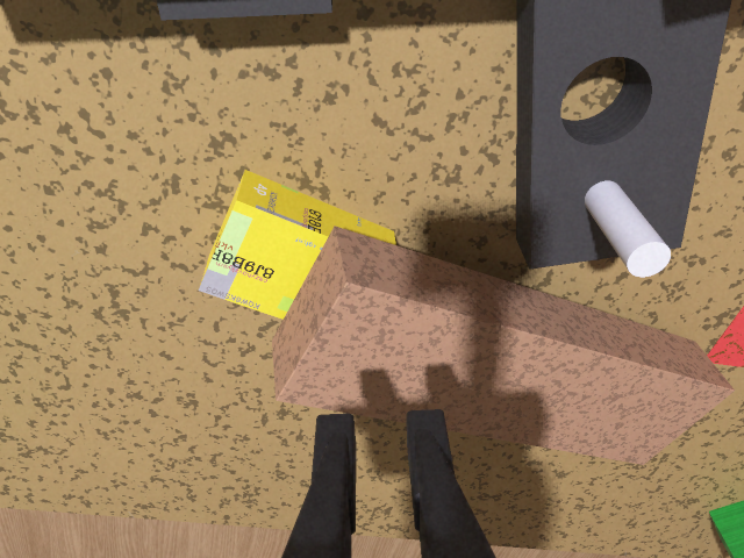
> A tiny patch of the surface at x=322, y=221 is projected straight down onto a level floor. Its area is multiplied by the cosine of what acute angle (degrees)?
90 deg
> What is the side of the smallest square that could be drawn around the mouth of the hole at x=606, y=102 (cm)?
3.1 centimeters
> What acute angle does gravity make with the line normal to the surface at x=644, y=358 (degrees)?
89 deg
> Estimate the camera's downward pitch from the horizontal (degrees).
53 deg
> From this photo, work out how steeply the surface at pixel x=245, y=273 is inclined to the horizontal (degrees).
0 deg
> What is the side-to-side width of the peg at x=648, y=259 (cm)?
1.4 centimeters
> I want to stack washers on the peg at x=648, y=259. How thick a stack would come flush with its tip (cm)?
4.1 centimeters
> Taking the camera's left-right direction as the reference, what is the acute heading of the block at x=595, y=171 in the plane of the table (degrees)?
82 deg
